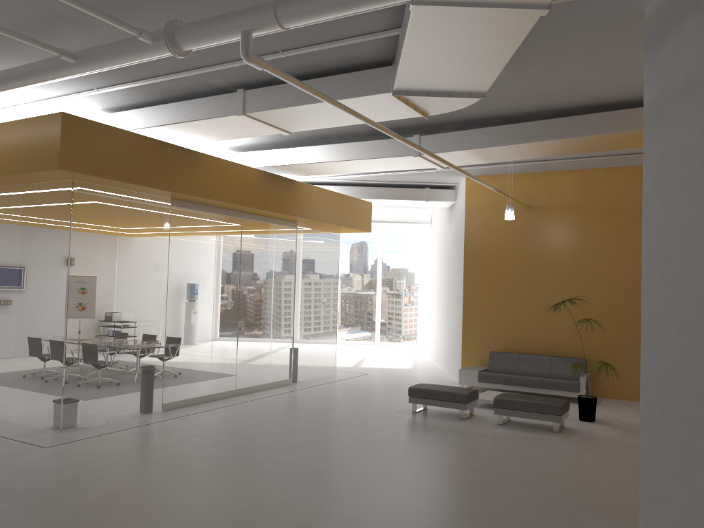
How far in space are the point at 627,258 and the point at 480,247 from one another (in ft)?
9.58

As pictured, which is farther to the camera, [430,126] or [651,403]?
[430,126]

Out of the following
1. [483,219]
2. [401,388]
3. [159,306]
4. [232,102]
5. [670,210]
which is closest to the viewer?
[670,210]

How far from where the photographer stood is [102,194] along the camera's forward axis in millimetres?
8378

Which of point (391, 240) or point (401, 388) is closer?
point (401, 388)

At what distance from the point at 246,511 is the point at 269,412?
4218 millimetres

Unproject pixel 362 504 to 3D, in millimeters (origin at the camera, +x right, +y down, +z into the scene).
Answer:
(98, 2207, 5583)

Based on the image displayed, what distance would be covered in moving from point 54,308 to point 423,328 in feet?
44.1

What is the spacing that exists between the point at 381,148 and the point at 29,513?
6.68 meters

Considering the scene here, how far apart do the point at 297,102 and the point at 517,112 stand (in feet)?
10.6

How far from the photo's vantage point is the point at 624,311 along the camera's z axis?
11.7m

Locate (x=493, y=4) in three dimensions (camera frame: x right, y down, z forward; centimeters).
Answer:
(104, -192, 451)

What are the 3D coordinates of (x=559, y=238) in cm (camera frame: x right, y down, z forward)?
(420, -51, 1237)

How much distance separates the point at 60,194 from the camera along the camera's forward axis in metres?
8.08

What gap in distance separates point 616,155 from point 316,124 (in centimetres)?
593

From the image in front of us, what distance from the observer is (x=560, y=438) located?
27.6 feet

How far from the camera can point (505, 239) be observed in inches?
508

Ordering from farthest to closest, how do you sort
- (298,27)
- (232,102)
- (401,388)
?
1. (401,388)
2. (232,102)
3. (298,27)

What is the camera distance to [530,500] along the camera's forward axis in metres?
5.85

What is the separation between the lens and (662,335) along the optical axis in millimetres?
4875

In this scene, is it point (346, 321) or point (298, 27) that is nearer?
point (298, 27)

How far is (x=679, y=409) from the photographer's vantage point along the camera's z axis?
4.59 metres

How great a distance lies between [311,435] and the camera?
8.13m
